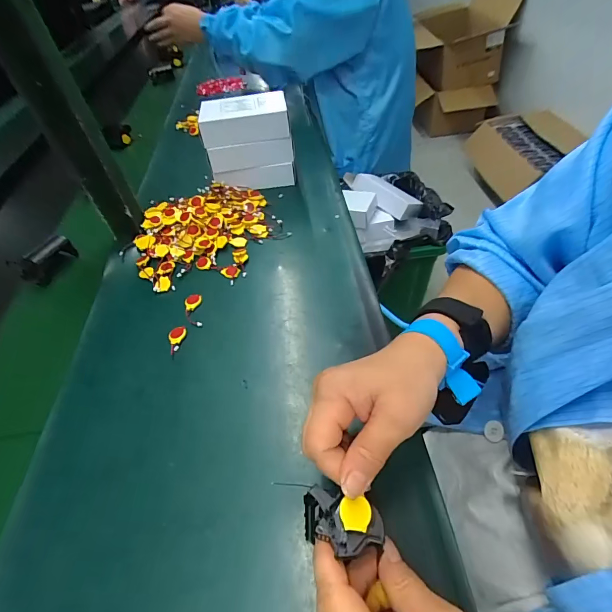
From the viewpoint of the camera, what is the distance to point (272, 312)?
1.434ft

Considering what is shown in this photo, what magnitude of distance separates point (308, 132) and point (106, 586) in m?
0.764

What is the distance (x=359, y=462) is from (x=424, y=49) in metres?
2.250

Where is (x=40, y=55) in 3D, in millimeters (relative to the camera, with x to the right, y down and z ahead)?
(-284, -268, 390)

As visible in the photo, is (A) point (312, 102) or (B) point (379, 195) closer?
(B) point (379, 195)

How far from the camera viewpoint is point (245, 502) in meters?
0.299

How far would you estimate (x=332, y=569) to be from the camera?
0.204m

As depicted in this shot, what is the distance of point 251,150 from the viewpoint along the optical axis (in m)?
0.590

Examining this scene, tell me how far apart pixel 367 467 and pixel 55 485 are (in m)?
0.282

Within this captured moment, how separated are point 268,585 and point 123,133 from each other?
94.3 centimetres

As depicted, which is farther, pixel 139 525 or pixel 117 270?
pixel 117 270

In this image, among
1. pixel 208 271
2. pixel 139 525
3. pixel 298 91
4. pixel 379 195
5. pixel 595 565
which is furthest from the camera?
pixel 298 91

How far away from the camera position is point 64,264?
0.574 m

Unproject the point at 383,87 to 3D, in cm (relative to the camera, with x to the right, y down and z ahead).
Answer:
(21.0, -58.9, 98.5)

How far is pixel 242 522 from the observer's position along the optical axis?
0.950 feet

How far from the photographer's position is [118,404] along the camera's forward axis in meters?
0.371

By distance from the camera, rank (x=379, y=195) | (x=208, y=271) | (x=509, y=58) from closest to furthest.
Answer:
(x=208, y=271)
(x=379, y=195)
(x=509, y=58)

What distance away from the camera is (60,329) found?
54.7cm

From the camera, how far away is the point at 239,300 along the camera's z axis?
1.484 ft

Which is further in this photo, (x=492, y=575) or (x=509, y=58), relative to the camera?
(x=509, y=58)

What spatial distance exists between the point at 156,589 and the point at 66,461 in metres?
0.145

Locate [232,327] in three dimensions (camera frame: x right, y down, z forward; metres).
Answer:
(-0.086, 0.025, 0.423)

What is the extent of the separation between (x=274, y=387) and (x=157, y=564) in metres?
0.168
